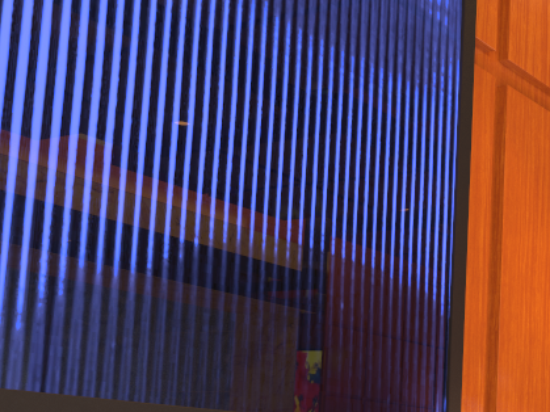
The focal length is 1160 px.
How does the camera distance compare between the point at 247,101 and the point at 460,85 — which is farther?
the point at 460,85

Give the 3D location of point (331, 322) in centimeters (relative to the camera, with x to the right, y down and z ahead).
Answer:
(8, 16, 160)

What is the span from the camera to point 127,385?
1.29 metres

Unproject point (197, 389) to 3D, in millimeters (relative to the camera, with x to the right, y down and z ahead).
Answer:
(-91, 217, 1379)

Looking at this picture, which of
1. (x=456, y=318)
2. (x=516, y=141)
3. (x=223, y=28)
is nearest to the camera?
(x=223, y=28)

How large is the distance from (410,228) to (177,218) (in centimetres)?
52

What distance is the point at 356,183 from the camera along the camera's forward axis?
1677mm

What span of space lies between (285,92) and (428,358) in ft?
1.66

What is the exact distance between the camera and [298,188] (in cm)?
157

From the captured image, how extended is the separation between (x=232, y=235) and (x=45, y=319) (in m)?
0.31

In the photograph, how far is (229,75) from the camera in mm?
1473

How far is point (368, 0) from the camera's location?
1.74 metres

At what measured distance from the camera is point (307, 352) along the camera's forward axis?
155cm

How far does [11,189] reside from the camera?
1193 millimetres

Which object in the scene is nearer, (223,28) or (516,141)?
(223,28)

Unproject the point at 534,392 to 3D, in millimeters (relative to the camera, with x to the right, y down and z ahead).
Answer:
(500, 360, 2192)

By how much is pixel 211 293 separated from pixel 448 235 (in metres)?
0.58

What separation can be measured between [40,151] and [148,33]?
0.73 ft

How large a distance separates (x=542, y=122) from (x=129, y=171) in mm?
1213

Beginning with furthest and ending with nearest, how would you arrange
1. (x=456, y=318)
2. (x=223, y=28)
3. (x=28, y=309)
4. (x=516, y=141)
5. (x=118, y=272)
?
1. (x=516, y=141)
2. (x=456, y=318)
3. (x=223, y=28)
4. (x=118, y=272)
5. (x=28, y=309)

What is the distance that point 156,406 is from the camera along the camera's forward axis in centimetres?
132

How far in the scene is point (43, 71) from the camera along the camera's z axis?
1241mm
